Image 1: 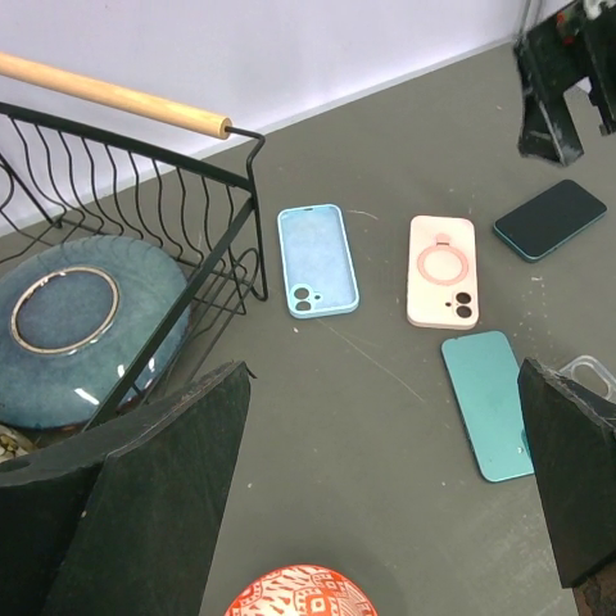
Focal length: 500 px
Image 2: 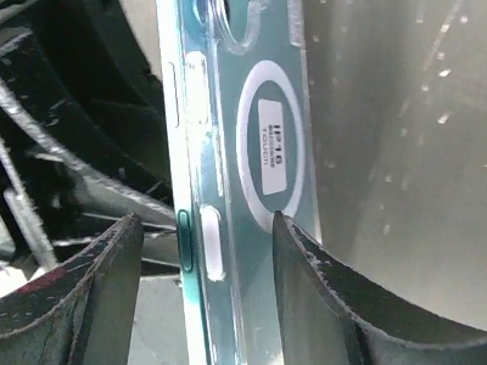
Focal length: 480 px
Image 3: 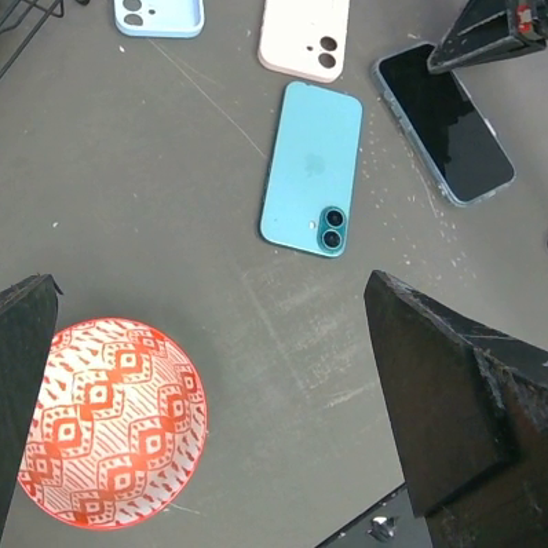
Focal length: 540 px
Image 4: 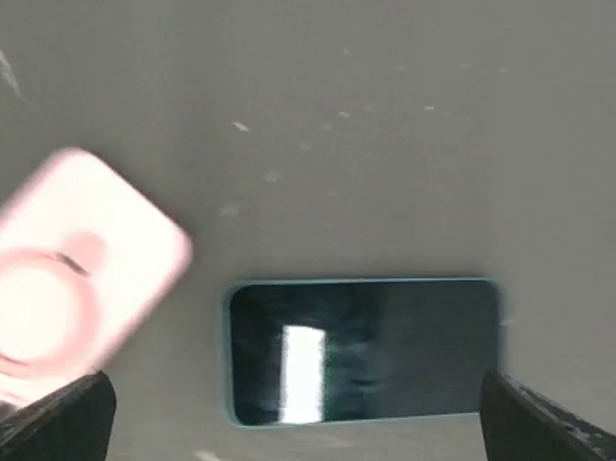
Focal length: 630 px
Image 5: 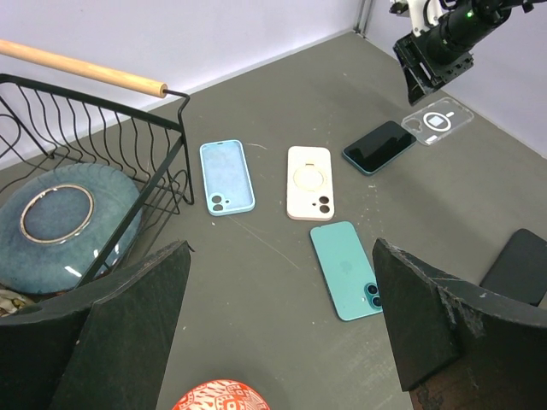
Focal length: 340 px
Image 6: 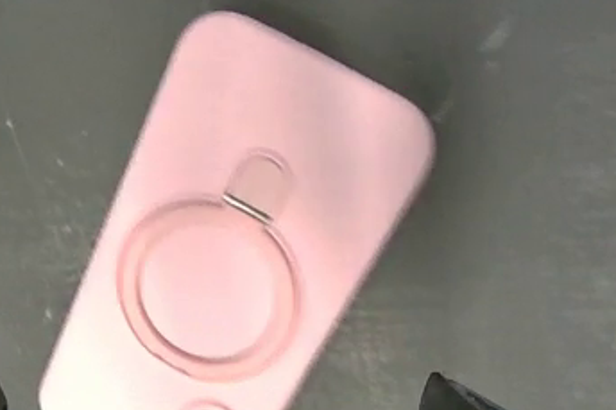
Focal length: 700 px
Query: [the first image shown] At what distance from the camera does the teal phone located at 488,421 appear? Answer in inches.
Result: 18 inches
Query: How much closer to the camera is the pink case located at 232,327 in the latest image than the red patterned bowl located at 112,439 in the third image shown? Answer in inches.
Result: 6 inches
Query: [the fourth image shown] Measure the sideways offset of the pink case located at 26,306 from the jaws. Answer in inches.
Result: left 5 inches
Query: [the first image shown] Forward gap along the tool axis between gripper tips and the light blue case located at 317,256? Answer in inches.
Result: 13 inches
